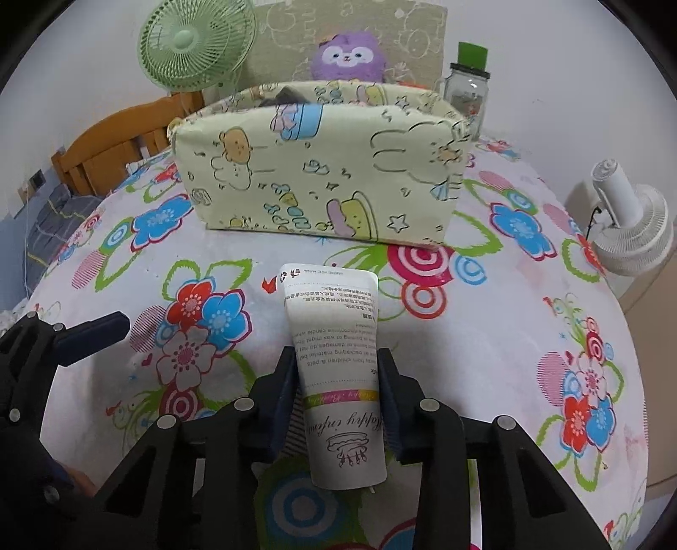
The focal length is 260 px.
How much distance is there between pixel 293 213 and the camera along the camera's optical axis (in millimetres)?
172

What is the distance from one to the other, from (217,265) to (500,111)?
2.076 feet

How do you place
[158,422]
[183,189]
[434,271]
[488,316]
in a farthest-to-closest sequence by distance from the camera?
[183,189]
[434,271]
[488,316]
[158,422]

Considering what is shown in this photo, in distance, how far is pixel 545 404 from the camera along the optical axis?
0.351ft

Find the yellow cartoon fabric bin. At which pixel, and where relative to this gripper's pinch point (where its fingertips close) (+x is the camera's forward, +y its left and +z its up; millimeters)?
[322,169], offset (11, 10, 106)

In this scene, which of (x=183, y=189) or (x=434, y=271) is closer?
(x=434, y=271)

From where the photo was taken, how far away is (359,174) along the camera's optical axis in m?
0.140

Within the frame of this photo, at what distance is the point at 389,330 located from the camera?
144 mm

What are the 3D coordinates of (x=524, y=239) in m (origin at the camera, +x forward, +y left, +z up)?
(0.197, -0.178, 0.048)

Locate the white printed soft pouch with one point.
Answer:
(334, 339)

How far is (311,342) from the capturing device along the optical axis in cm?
10.6

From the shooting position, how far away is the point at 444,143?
115 millimetres

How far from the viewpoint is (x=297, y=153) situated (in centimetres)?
13.3

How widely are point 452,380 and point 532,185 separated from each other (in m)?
0.333

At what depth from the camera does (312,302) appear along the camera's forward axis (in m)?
0.118

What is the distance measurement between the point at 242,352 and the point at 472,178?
0.302 m

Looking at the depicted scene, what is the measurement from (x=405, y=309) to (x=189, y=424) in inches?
5.03

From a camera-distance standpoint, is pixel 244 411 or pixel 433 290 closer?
pixel 244 411

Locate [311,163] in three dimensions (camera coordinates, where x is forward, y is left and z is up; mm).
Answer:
(137, 14, 73)
